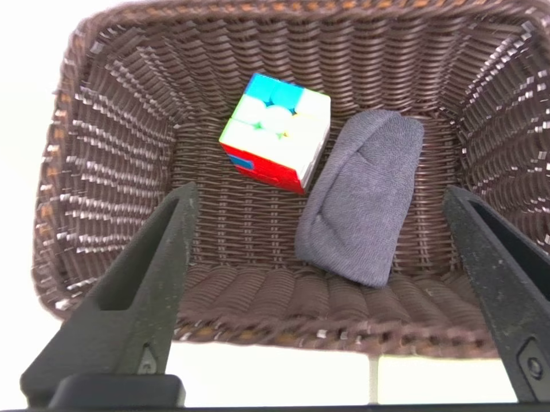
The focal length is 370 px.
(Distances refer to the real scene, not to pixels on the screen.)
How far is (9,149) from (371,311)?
36.9cm

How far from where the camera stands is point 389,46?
239mm

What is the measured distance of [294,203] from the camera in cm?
29.5

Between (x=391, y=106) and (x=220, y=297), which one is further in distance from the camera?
(x=391, y=106)

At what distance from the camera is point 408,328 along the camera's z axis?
6.94 inches

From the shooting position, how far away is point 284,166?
238 millimetres

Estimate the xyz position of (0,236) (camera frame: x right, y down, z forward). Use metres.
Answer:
(-0.246, 0.027, 0.341)

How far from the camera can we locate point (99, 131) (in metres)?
0.248

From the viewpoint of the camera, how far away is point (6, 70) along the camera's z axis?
39.2 centimetres

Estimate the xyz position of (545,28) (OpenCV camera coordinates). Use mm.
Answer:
(153, -100, 200)

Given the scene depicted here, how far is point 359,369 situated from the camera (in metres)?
0.263

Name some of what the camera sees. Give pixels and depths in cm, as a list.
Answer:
- puzzle cube (277,131): 24.4 cm
- dark brown basket (322,337): 18.0 cm

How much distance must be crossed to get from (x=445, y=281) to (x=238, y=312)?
14.8 centimetres

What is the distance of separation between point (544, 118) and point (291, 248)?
183mm

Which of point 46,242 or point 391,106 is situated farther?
point 391,106

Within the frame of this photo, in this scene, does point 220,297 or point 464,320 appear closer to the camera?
point 464,320

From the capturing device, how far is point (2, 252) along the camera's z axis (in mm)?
336
